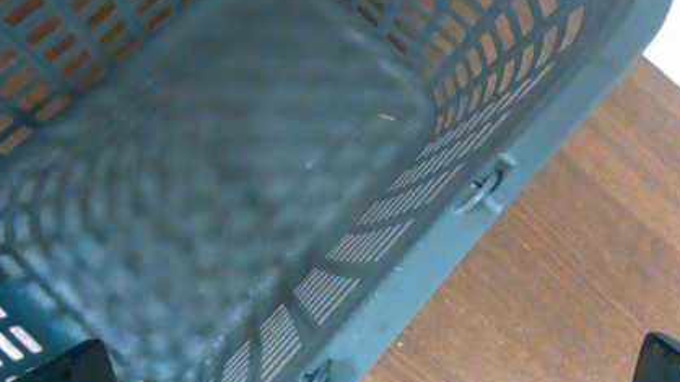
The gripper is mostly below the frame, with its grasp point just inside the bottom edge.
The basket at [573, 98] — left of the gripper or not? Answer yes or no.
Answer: No.
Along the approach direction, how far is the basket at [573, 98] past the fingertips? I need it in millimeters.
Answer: Around 127 mm.
